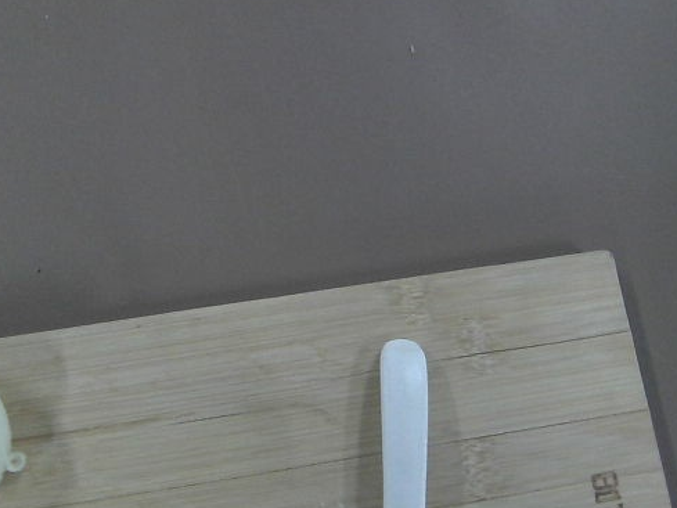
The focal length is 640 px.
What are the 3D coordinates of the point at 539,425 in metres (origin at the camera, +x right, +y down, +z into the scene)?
(0.077, 0.066, 0.244)

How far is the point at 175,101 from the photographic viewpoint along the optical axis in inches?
10.96

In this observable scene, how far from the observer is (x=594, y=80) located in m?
0.293

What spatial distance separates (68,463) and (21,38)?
0.180 metres

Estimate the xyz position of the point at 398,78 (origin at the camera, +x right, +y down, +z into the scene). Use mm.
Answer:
(26, -78, 287)

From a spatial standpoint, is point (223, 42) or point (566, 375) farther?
point (223, 42)

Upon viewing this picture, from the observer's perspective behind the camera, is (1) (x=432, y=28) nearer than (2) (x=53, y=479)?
No

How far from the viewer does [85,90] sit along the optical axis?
0.907 ft

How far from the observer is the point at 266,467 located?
234mm

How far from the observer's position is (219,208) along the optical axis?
0.885 feet

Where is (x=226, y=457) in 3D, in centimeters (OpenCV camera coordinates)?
(-4.1, 7.5, 23.4)

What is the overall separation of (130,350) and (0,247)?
2.87 inches

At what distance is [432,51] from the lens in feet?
0.954

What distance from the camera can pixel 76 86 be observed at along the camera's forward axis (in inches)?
10.90

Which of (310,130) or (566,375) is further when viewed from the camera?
(310,130)

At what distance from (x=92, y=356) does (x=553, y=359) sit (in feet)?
0.576

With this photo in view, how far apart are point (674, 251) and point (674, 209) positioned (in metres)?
0.019

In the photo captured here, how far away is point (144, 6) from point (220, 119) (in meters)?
0.063

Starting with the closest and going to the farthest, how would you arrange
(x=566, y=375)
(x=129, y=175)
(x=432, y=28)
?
1. (x=566, y=375)
2. (x=129, y=175)
3. (x=432, y=28)

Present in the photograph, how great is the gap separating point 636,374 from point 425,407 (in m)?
0.087

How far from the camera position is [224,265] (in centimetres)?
26.5

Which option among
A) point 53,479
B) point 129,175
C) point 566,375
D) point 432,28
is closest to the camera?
point 53,479

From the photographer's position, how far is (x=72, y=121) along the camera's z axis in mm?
273
